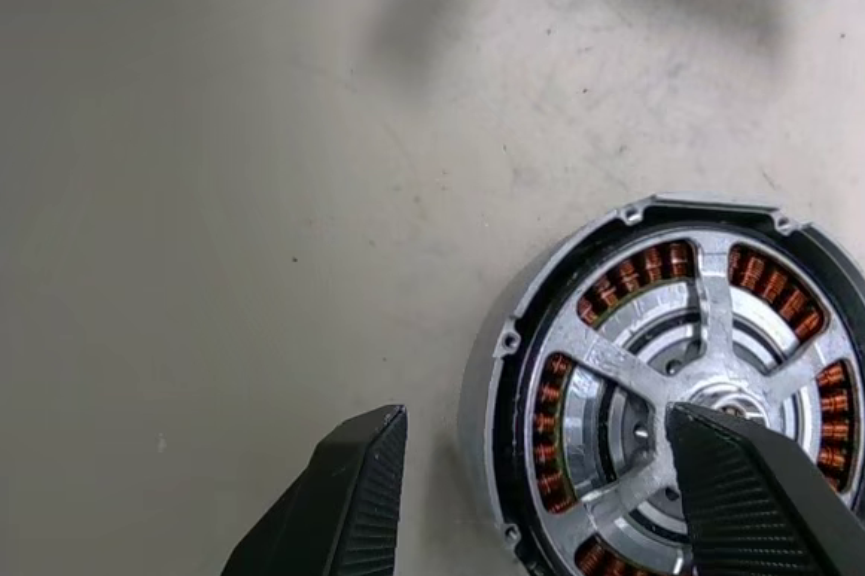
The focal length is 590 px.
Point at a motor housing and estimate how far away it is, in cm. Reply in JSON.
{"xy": [643, 390], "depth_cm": 11.2}
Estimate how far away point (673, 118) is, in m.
0.143
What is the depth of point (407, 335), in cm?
12.6
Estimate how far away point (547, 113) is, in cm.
13.5
